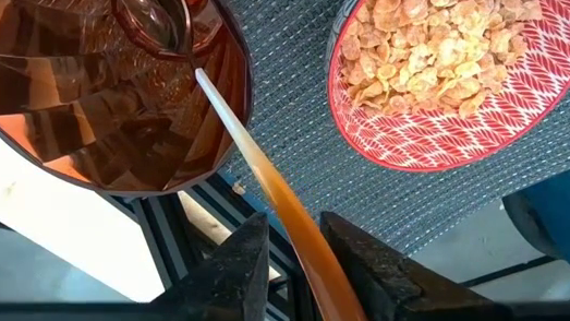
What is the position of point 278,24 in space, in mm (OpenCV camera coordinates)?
(-4, -78, 203)

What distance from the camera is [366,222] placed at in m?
0.285

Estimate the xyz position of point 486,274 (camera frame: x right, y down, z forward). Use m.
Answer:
(1.018, 0.577, 1.831)

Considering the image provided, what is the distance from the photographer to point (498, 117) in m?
0.185

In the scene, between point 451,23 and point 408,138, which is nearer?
point 451,23

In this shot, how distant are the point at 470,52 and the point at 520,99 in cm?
3.7

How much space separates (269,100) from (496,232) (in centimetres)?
175.4

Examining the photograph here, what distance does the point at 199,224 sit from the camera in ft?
0.938

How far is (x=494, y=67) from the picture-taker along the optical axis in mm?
173

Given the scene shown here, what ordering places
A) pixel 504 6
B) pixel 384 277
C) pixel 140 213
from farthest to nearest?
pixel 140 213, pixel 504 6, pixel 384 277

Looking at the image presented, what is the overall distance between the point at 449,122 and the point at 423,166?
0.026 meters

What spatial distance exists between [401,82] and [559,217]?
47.0 cm

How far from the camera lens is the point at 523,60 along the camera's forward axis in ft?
0.560

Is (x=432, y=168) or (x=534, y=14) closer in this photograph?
(x=534, y=14)

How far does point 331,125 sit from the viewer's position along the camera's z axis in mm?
249

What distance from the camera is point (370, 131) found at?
0.191 meters

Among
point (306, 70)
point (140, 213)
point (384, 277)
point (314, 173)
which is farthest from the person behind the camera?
point (314, 173)

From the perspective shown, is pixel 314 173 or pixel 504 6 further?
pixel 314 173

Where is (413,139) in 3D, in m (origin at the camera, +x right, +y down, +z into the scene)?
(0.068, -0.011, 0.192)

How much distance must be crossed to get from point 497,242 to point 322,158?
1770 millimetres

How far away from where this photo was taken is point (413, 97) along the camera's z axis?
0.184m

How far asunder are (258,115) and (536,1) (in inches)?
6.09

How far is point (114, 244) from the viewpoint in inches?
12.44
